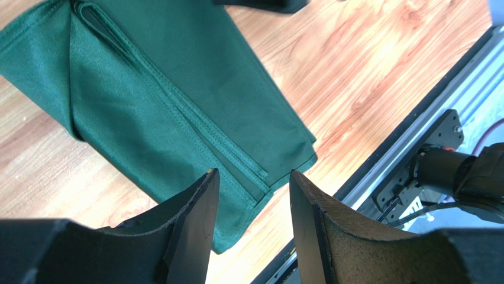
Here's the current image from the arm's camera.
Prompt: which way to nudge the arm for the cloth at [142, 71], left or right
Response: Left

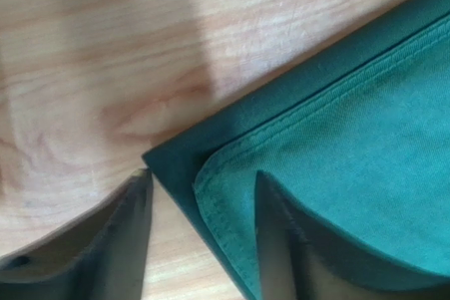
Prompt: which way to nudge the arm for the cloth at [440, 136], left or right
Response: Right

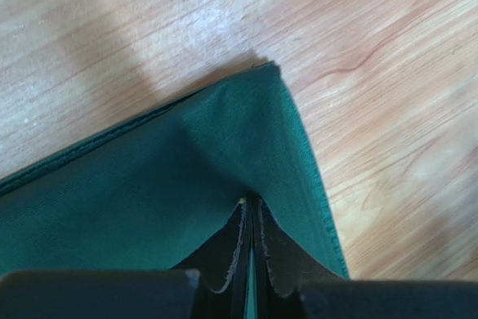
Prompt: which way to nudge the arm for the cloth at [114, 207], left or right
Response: Left

